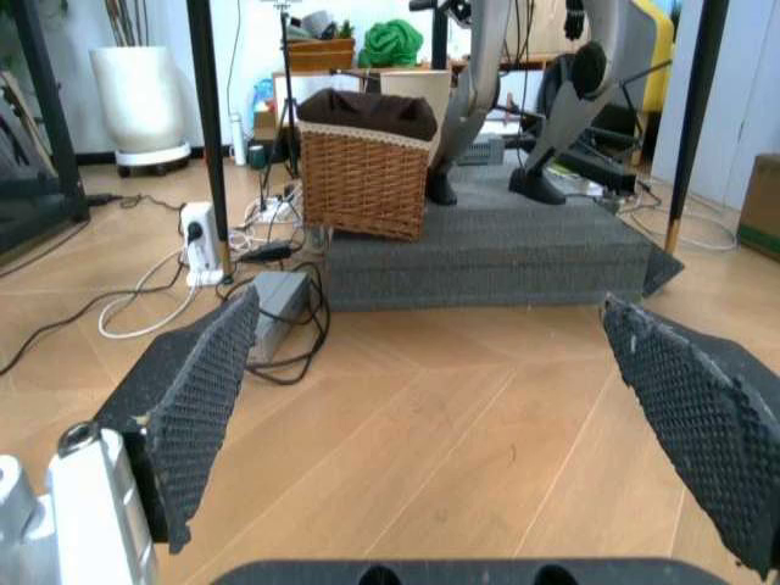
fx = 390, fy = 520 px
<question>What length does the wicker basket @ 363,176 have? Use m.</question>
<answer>0.28</answer>
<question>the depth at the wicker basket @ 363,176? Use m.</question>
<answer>0.91</answer>
